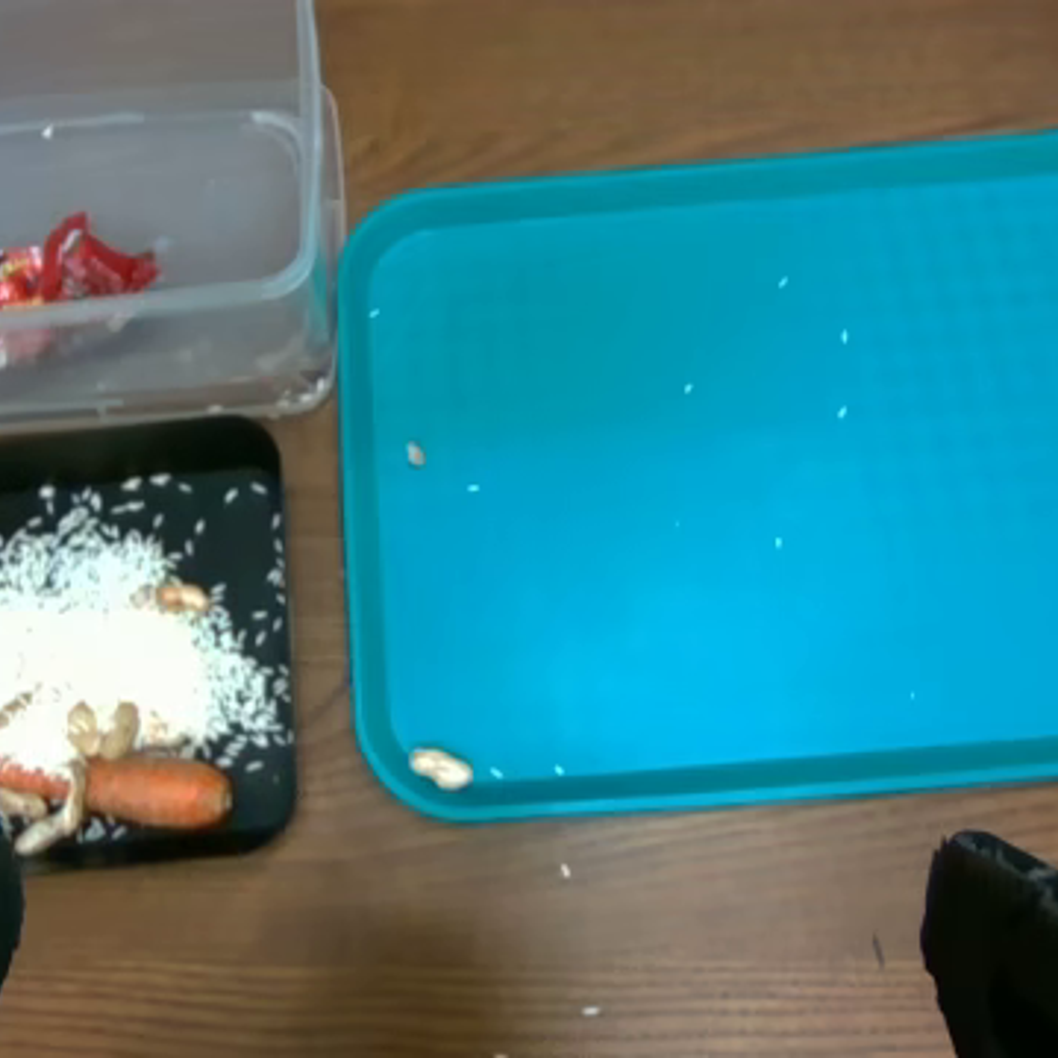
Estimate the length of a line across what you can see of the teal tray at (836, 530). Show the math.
Physical size ~ 30.5 cm
Edges: (798, 158), (852, 790)
Size in the image = sqrt((852 - 798)**2 + (790 - 158)**2) = 634 px
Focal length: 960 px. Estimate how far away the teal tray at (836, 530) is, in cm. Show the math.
Distance from the camera = focal length * physical size / size in the image = 960 * 30.5 / 634 = 46.2 cm
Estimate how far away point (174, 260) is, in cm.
48.7
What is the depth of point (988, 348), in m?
0.453
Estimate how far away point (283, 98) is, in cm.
50.5
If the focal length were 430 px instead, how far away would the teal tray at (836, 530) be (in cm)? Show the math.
Distance from the camera = focal length * physical size / size in the image = 430 * 30.5 / 634 = 20.7 cm
